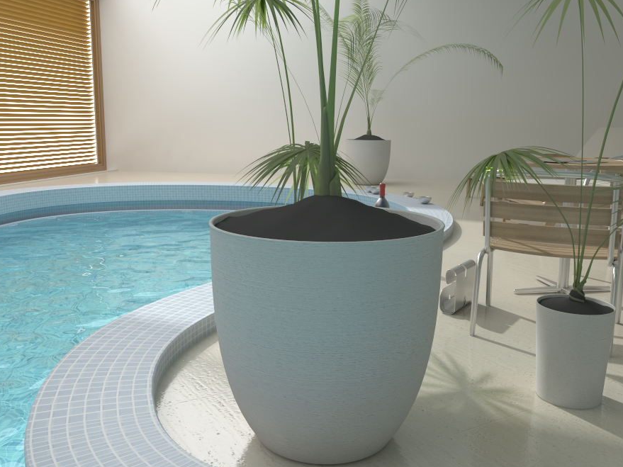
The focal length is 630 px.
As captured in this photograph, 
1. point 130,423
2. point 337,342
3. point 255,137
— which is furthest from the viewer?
point 255,137

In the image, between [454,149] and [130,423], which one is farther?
[454,149]

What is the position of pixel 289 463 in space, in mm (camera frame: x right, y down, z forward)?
(-60, 628, 1729)

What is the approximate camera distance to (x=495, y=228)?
2.76 metres

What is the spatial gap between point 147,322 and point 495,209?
5.13 feet

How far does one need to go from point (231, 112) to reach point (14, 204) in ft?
14.1

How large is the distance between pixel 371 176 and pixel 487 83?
2.36 metres

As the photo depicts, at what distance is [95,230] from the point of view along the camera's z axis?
6.67 metres

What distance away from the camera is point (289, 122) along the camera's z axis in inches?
404

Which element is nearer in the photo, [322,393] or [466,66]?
[322,393]

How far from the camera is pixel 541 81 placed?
9229mm

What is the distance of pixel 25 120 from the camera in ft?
31.1

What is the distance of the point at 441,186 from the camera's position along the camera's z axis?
890 centimetres

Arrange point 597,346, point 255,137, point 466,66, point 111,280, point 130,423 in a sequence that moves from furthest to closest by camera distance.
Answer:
point 255,137 → point 466,66 → point 111,280 → point 597,346 → point 130,423

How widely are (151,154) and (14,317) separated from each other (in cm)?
751

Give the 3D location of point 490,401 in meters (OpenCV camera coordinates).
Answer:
(0.60, 0.56, 2.12)

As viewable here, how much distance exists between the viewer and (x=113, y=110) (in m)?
11.0

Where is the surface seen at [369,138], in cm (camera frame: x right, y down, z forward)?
(83, -135, 892)

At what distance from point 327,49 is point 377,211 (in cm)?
865

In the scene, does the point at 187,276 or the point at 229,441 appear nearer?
the point at 229,441

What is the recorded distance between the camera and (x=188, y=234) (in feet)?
21.4

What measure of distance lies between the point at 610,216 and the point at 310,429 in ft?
5.30

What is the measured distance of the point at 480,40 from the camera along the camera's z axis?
9330 mm
